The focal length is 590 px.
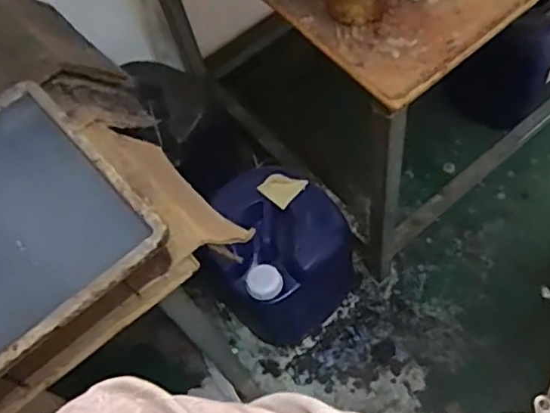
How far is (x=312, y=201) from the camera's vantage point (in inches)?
48.99

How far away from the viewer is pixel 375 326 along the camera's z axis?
1473 millimetres

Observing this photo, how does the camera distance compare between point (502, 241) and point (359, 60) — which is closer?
point (359, 60)

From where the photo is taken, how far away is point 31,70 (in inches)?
34.26

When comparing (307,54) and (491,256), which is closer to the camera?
(491,256)

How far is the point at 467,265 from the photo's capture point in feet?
4.987

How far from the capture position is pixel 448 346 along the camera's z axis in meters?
1.404

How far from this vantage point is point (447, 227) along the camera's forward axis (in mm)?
1614

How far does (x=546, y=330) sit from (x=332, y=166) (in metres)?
0.725

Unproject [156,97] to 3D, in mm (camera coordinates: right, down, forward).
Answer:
(-261, -241, 1416)

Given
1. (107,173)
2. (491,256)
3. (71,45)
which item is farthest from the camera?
(491,256)

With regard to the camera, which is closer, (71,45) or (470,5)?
(470,5)

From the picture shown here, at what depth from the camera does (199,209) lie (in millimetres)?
799

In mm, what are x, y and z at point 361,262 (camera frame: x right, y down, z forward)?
(235, 153, 1553)

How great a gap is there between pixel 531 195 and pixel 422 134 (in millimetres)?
352

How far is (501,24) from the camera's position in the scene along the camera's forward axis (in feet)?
2.722

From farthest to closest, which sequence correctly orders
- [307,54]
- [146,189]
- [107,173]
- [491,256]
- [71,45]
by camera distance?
[307,54]
[491,256]
[71,45]
[146,189]
[107,173]

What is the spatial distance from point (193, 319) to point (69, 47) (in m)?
0.456

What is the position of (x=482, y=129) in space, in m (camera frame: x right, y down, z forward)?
(0.587, -0.214, 1.632)

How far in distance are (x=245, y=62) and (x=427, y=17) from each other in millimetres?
985

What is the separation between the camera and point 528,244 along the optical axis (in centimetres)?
151.1

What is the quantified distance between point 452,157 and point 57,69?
1124 mm

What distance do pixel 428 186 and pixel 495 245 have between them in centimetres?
26.3
